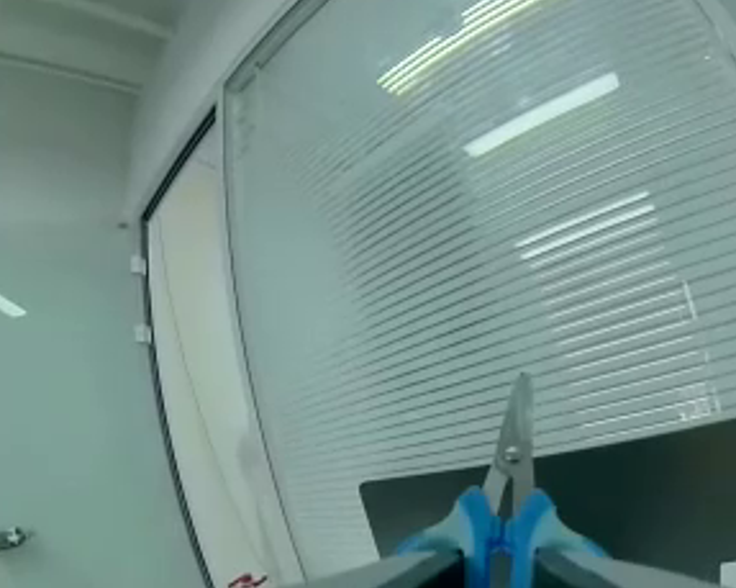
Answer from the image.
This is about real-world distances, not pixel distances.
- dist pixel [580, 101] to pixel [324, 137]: 62.0 cm
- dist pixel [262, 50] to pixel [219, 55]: 34.7 cm
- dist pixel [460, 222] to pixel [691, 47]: 46.8 cm
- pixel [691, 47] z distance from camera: 41.0 cm
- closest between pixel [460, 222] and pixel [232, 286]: pixel [460, 222]
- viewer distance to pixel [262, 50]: 129.2 cm
